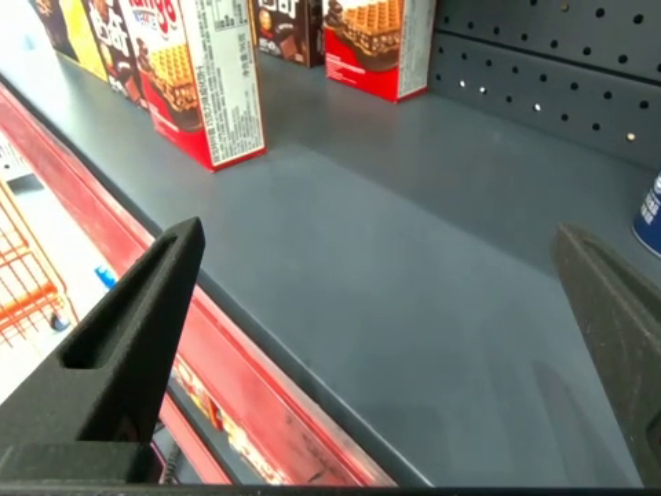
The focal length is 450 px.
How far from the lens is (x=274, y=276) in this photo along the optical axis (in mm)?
268

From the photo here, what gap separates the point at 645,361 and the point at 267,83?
460 mm

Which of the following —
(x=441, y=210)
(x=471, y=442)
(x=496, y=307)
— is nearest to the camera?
(x=471, y=442)

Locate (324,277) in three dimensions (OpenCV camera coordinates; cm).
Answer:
(-0.3, 1.7, 26.6)

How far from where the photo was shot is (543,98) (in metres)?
0.382

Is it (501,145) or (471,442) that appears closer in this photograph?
(471,442)

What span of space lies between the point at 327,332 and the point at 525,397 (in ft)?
0.326

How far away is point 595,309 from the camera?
0.321 feet

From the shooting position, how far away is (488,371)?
0.216 m

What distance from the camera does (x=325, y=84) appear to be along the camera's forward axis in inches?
18.57

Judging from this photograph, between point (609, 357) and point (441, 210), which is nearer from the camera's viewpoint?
point (609, 357)

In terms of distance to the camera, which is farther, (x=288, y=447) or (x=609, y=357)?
(x=288, y=447)

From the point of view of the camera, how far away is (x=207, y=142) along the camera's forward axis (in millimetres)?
331

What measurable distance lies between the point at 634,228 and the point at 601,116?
11.7 centimetres

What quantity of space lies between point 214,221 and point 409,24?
0.834 ft

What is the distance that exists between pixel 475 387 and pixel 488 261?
0.088 m

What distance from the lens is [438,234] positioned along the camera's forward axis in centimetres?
29.0

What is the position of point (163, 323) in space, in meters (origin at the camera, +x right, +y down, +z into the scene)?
(-0.035, 0.016, 0.098)

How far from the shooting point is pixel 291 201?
32.0 cm

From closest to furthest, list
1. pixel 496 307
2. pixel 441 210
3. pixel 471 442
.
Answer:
1. pixel 471 442
2. pixel 496 307
3. pixel 441 210

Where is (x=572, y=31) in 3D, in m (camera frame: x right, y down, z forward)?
(0.187, -0.168, 0.343)

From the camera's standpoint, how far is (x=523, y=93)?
39.3cm

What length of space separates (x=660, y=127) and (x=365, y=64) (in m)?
0.256
